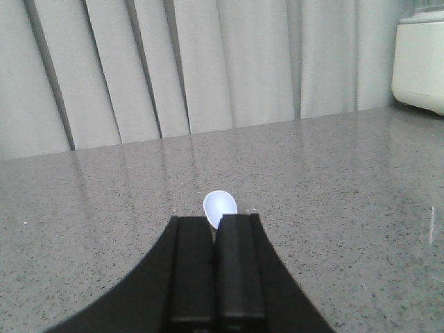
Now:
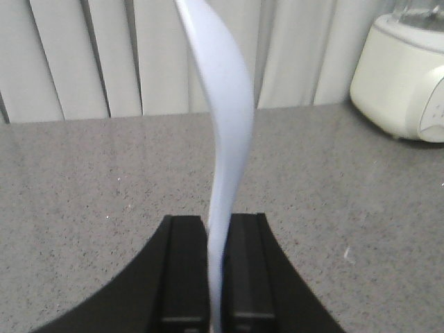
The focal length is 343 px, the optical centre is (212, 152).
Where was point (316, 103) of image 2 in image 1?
[360, 109]
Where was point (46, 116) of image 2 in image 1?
[106, 142]
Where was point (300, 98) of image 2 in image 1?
[342, 105]
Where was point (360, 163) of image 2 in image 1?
[416, 140]
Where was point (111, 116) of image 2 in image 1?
[162, 137]
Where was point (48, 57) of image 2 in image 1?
[108, 86]
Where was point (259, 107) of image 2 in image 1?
[302, 117]
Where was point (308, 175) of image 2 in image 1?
[361, 153]
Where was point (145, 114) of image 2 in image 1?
[192, 133]
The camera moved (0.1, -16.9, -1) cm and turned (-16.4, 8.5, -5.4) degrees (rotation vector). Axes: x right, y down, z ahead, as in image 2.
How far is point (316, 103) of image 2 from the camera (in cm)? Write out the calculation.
Match in image 1: (360, 109)
Lens distortion: small
Corrected for the turn = (360, 109) rotated by (16.4, -8.5, 5.4) degrees = (319, 21)
Parallax in y = 21 - 103 = -82 px
Pixels from centre = 21 - 152 = -131 px
Depth = (focal length * move down - pixels from centre * move ahead) / parallax = (343 * (-16.9) - (-131) * (-1)) / (-82) = (-5796.7 - 131) / (-82) = -5927.7 / (-82) = 72.3 cm
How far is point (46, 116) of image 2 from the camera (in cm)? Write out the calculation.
Match in image 1: (106, 142)
Lens distortion: small
Corrected for the turn = (106, 142) rotated by (16.4, -8.5, 5.4) degrees = (45, 22)
Parallax in y = 22 - 116 = -94 px
Pixels from centre = 22 - 152 = -130 px
Depth = (focal length * move down - pixels from centre * move ahead) / parallax = (343 * (-16.9) - (-130) * (-1)) / (-94) = (-5796.7 - 130) / (-94) = -5926.7 / (-94) = 63.0 cm
